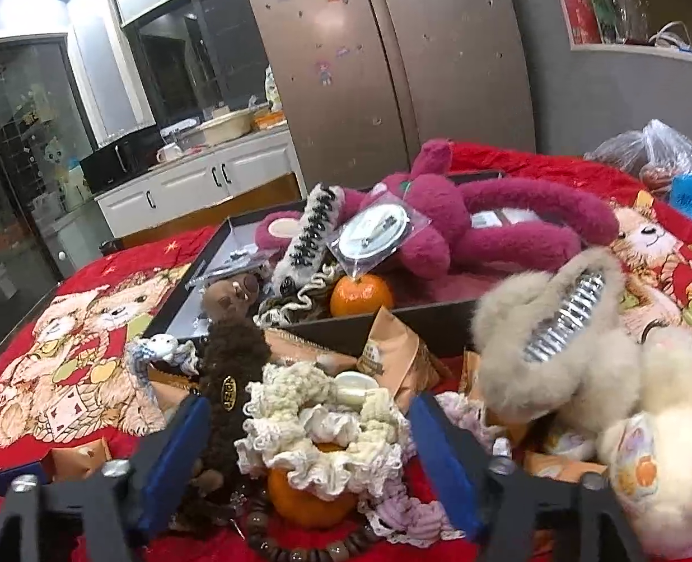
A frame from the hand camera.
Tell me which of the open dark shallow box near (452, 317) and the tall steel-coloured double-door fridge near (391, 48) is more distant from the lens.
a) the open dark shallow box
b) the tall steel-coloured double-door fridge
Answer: b
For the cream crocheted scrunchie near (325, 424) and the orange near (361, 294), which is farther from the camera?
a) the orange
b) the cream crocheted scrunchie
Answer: a
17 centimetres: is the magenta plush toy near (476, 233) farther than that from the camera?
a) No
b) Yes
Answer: b
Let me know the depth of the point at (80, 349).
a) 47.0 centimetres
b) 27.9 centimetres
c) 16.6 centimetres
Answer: b
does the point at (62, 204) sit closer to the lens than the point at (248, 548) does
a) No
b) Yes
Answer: a
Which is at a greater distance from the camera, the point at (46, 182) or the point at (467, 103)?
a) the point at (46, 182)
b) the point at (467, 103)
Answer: a
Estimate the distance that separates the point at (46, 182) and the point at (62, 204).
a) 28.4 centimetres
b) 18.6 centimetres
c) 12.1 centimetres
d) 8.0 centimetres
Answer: b
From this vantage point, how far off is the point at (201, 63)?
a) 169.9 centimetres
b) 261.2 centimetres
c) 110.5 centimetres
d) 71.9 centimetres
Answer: a
